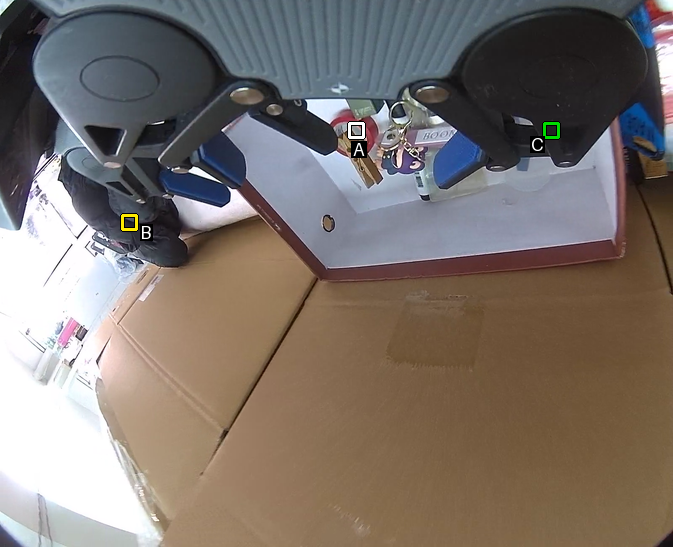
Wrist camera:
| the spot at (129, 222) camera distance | 20.7in. |
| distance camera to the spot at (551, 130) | 2.5in. |
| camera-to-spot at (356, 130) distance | 11.2in. |
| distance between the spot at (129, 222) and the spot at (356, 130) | 19.9in. |
